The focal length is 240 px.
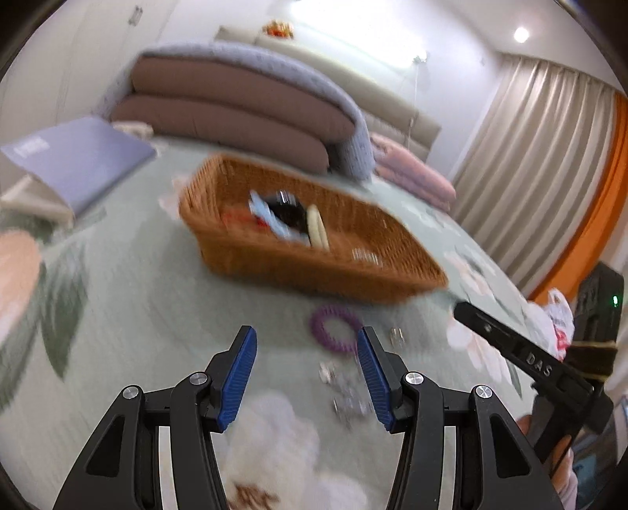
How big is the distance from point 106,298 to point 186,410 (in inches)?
5.45

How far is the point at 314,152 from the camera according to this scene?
1.959 feet

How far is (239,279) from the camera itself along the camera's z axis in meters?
0.212

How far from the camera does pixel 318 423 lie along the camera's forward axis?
0.458 feet

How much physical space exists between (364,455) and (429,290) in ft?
0.582

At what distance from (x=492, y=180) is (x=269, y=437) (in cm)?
223.6

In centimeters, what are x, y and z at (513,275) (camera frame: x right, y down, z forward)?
(147.7, 5.3, 128.9)

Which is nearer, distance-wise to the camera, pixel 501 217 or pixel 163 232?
pixel 163 232

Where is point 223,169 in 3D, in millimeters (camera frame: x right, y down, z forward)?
(-107, -123, 269)

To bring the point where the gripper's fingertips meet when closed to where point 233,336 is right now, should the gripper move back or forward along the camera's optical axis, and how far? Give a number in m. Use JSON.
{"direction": "forward", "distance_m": 0.036}

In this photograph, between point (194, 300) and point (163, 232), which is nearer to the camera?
point (194, 300)

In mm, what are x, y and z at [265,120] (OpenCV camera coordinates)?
(-111, -371, 519)

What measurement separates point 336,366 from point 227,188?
0.245 meters

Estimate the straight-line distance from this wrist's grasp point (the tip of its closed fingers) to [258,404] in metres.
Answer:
0.061

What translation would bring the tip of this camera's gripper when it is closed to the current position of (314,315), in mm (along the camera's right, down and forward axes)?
(4, 6, 77)

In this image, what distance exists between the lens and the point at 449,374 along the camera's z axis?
0.224 metres

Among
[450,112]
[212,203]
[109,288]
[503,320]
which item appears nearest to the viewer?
[109,288]

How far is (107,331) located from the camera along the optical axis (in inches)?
4.65

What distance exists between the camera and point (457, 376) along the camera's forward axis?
22.7 cm

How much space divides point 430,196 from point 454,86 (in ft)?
4.436

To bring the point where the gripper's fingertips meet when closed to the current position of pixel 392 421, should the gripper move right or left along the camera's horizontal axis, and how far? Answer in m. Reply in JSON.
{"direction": "right", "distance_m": 0.027}

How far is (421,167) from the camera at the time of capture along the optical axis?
3.956 feet

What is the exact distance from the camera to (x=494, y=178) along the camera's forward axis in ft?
4.831

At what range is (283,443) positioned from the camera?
12.0 cm

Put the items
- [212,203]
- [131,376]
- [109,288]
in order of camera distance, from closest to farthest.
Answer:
[131,376] < [109,288] < [212,203]

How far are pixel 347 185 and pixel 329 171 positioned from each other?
10.5 centimetres

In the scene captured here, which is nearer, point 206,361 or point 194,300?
point 206,361
